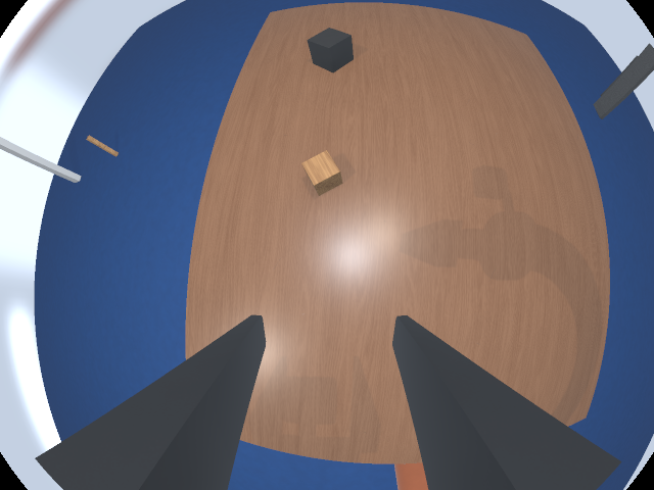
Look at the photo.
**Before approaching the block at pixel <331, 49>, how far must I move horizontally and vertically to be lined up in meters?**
Move 0.003 m right and 0.311 m up to align with the block at pixel <331, 49>.

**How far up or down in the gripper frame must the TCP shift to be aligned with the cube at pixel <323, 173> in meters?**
Approximately 0.088 m up.

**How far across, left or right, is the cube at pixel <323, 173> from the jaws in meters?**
Best guess: 0.008 m left.

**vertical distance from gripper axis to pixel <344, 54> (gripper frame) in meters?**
0.320 m up in the tool frame.

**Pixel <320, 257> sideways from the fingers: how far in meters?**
Just about 0.012 m left.

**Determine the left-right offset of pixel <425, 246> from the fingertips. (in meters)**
Probably 0.123 m right.

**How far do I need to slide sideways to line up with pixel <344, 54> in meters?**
Looks like 0.027 m right.

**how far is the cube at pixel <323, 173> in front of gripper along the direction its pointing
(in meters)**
0.198 m ahead.

